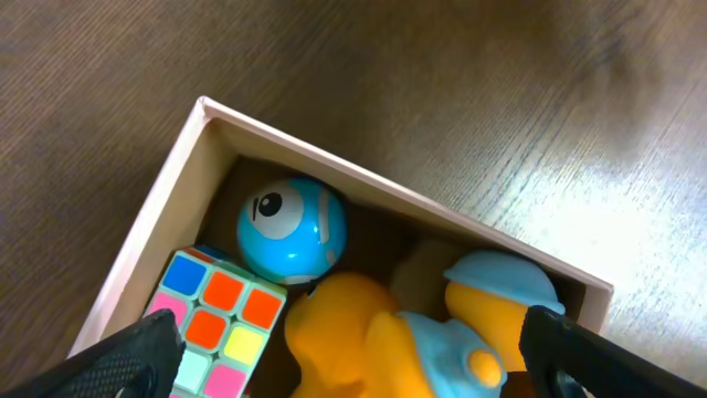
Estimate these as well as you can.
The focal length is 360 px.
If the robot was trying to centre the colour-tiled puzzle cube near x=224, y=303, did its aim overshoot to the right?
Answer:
Yes.
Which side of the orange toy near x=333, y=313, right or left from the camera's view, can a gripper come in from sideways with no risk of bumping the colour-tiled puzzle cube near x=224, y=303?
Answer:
Right.
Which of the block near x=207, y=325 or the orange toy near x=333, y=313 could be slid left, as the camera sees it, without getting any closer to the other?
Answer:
The block.
